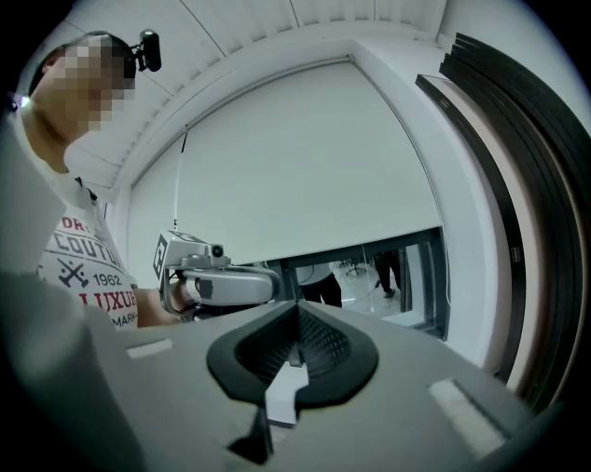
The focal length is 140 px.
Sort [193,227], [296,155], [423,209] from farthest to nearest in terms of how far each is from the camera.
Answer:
[193,227], [296,155], [423,209]

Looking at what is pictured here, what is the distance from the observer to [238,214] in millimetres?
825

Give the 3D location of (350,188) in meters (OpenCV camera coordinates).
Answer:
(0.276, -0.237, 0.652)

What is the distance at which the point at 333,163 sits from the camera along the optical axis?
68.1 centimetres

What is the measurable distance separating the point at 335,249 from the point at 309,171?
429 millimetres

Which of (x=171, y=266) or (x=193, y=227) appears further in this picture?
(x=193, y=227)

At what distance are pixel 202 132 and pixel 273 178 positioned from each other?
3.436 feet

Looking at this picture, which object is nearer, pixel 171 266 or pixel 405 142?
pixel 171 266

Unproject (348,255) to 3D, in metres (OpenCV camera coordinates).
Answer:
(0.266, 0.100, 0.682)

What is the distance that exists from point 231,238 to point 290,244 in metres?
0.384

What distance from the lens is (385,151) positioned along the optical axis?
60.6 cm

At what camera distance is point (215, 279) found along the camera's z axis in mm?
120

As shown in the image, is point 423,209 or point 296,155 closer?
point 423,209

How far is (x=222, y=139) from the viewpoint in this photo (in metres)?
0.932

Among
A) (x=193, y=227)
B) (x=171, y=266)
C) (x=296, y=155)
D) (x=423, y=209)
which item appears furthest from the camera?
(x=193, y=227)

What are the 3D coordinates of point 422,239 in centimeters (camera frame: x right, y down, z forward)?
(68.5, 2.2, 60.2)

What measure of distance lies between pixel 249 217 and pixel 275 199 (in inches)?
7.43

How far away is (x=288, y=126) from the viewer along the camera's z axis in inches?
30.34

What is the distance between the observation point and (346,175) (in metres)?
0.660

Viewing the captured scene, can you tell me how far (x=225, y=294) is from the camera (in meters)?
0.119

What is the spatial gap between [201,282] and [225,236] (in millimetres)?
804

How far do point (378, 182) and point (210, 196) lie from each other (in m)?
1.073

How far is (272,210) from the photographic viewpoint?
760 millimetres
